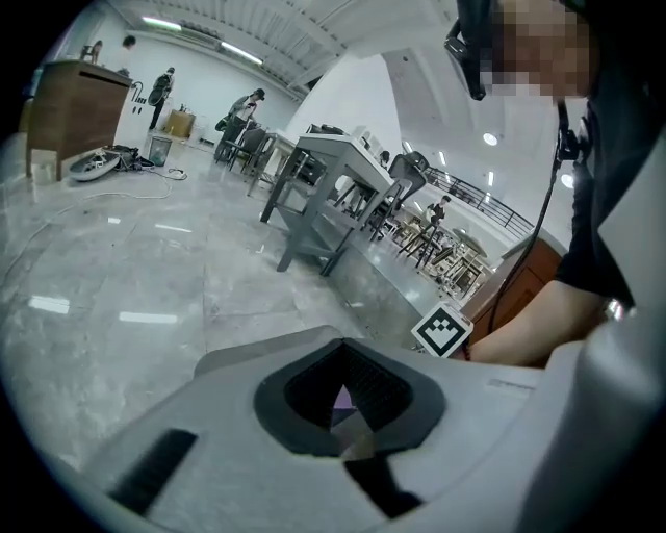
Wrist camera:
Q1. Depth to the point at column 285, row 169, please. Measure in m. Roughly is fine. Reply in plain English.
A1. 1.1 metres or so.

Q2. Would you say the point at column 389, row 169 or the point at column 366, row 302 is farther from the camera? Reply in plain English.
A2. The point at column 389, row 169 is further.

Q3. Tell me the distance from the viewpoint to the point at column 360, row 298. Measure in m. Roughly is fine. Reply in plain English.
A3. Estimated at 1.0 metres.

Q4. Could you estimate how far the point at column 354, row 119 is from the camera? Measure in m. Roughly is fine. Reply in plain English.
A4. The depth is 2.7 metres.

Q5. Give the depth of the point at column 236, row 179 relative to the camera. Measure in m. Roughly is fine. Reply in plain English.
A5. Roughly 1.9 metres from the viewpoint.

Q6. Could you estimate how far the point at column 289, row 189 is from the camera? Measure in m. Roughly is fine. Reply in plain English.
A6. I'd say 1.7 metres.

